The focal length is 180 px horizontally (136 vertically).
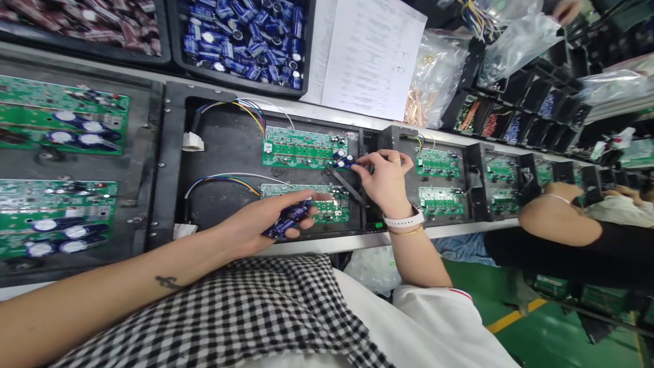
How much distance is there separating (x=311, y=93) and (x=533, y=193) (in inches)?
32.57

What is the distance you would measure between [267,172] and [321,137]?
0.137 metres

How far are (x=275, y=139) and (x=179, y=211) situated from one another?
0.205m

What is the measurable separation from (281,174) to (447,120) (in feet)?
1.665

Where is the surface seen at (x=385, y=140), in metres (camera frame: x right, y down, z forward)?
(0.126, -0.123, 0.373)

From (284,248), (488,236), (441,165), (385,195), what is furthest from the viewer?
(488,236)

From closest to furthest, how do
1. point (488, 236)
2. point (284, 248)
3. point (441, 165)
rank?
point (284, 248) → point (441, 165) → point (488, 236)

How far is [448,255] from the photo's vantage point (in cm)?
67.5

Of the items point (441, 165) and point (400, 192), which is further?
point (441, 165)

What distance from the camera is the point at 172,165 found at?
232 mm

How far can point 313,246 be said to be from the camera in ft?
1.075

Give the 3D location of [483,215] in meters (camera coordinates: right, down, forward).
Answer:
(0.425, 0.113, 0.441)

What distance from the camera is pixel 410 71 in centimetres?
42.1

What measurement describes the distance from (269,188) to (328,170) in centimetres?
11.2

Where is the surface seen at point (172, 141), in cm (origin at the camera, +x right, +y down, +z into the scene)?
(-19.1, -7.0, 23.6)

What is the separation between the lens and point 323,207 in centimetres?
32.8

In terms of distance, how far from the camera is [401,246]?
0.286 m

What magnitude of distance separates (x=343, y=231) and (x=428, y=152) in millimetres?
351

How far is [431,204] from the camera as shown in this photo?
16.53 inches

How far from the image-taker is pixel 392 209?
269mm

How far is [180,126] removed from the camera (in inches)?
9.52

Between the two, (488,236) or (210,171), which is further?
(488,236)

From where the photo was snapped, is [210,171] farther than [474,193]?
No
